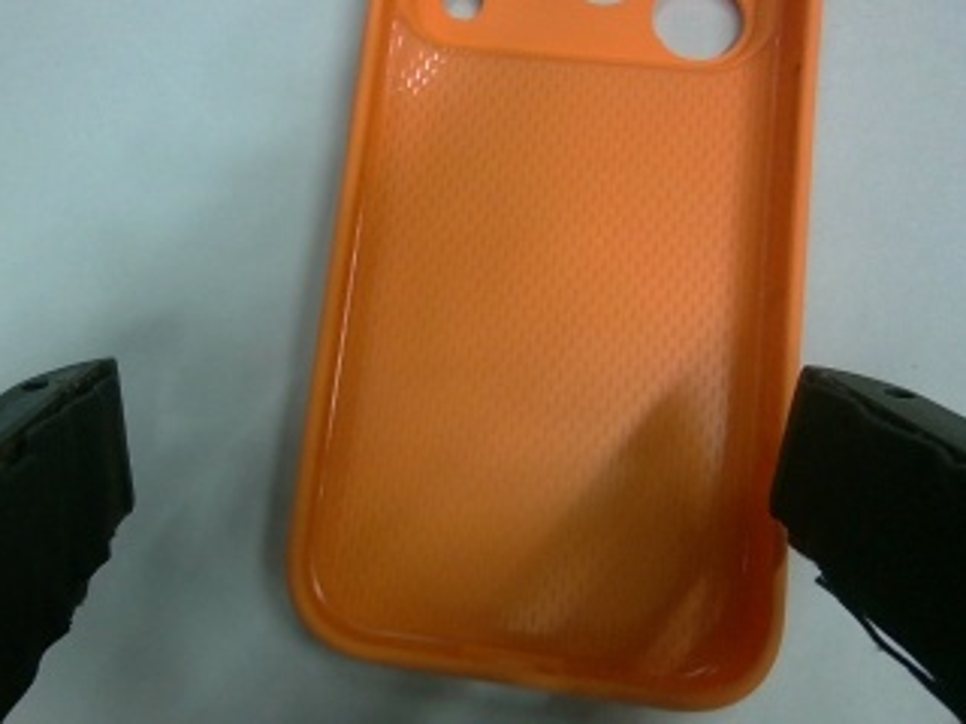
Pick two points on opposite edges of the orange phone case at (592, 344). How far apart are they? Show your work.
Real size ≈ 7.8 cm
Opposite edges: (322, 328), (795, 357)
Size in the image = √((795 − 322)² + (357 − 328)²) = 474 px
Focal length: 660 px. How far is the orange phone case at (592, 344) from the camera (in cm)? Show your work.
Distance = focal length × real size / size in the image = 660 × 7.8 / 474 = 10.9 cm
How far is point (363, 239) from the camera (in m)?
0.118
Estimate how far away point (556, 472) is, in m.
0.110
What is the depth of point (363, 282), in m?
0.116
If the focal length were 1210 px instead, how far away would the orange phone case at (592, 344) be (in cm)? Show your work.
Distance = focal length × real size / size in the image = 1210 × 7.8 / 474 = 19.9 cm
